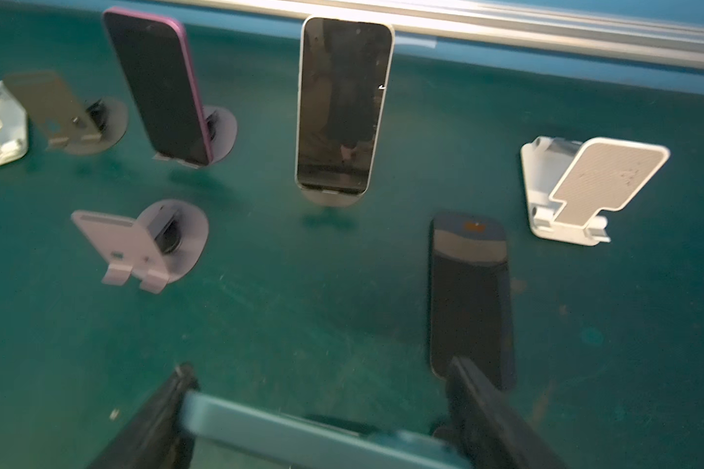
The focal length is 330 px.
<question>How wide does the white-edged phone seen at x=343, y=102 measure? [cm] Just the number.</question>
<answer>7.1</answer>
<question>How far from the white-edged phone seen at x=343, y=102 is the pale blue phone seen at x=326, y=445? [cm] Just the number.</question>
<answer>24.4</answer>
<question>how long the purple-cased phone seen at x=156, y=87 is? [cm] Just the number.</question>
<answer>14.3</answer>
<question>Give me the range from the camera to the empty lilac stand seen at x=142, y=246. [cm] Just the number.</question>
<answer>26.7</answer>
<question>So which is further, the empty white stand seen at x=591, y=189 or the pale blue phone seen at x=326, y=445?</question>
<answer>empty white stand</answer>
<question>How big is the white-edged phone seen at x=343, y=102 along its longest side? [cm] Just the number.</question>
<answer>17.7</answer>
